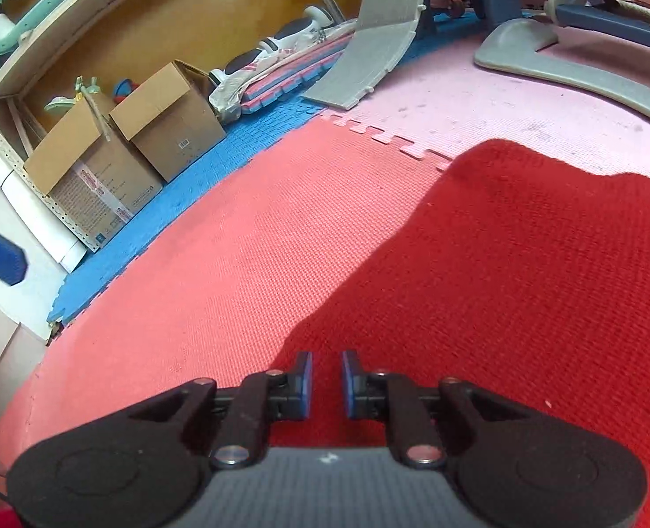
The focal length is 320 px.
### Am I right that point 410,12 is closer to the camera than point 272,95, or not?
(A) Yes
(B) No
(A) Yes

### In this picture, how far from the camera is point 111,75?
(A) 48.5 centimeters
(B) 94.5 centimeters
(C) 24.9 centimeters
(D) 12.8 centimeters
(B) 94.5 centimeters

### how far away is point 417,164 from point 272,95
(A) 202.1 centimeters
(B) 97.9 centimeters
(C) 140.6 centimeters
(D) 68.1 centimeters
(D) 68.1 centimeters

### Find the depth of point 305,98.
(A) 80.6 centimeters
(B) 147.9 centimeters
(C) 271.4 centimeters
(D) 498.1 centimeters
(A) 80.6 centimeters

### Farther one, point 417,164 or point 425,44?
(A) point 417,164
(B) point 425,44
(B) point 425,44

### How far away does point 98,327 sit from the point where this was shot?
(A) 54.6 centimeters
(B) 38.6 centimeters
(A) 54.6 centimeters

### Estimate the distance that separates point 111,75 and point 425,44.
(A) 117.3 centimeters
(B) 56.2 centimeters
(A) 117.3 centimeters

